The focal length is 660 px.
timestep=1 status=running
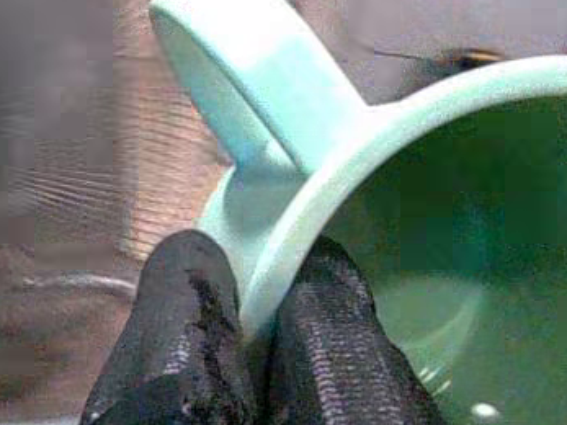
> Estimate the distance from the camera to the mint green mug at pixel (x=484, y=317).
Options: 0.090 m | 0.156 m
0.156 m
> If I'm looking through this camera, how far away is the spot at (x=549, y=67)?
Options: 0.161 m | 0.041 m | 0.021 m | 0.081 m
0.081 m
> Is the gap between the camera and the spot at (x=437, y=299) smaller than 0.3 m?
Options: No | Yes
Yes
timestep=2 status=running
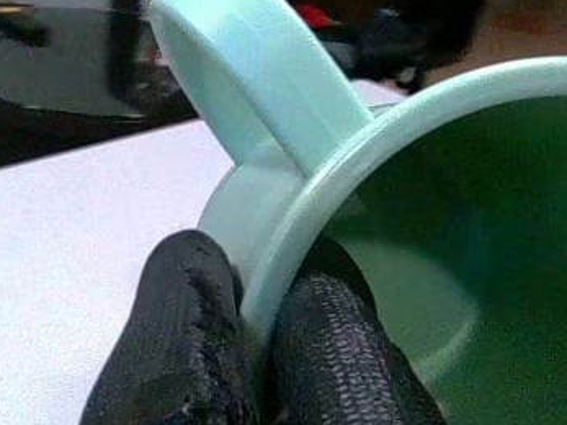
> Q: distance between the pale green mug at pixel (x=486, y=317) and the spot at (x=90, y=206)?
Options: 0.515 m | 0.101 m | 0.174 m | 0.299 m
0.299 m
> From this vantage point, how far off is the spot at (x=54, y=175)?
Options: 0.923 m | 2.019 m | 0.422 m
0.422 m
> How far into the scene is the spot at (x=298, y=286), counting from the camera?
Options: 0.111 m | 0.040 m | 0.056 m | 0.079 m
0.079 m
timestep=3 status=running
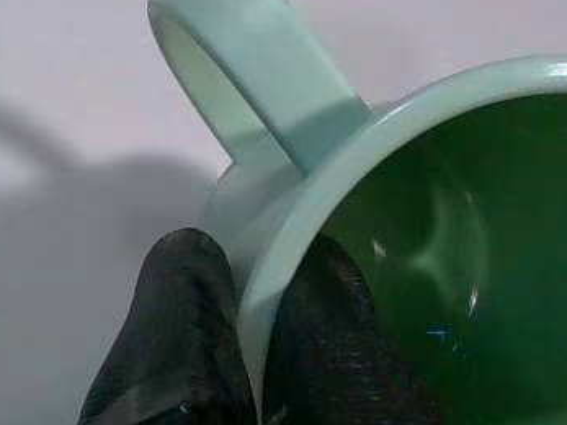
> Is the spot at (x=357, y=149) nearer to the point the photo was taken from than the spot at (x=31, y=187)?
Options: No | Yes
Yes
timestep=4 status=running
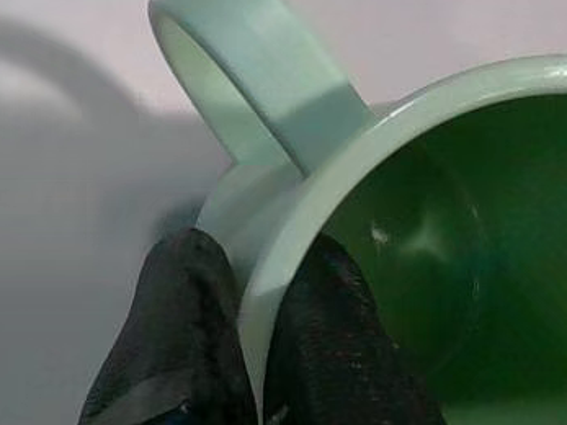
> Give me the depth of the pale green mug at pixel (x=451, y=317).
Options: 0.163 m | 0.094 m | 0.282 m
0.163 m
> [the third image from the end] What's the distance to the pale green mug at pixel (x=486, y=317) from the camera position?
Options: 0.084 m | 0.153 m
0.153 m
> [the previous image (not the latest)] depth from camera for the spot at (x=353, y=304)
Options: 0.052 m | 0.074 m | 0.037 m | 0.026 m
0.074 m
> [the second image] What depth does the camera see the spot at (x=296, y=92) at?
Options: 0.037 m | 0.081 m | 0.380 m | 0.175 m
0.081 m
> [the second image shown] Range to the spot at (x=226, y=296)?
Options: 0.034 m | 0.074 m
0.074 m
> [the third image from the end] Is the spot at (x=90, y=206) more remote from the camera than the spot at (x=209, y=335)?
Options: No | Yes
Yes
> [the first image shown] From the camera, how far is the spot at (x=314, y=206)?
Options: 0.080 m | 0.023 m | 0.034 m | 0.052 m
0.080 m
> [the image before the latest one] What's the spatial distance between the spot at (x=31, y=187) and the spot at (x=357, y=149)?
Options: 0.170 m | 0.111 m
0.111 m
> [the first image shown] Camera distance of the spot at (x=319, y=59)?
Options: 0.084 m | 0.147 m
0.084 m
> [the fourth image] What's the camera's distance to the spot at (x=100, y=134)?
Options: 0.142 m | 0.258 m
0.142 m
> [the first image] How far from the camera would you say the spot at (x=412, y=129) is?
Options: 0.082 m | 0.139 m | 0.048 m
0.082 m
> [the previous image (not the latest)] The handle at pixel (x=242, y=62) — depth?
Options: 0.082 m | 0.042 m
0.082 m
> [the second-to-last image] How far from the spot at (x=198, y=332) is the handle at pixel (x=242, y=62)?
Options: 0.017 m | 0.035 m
0.035 m
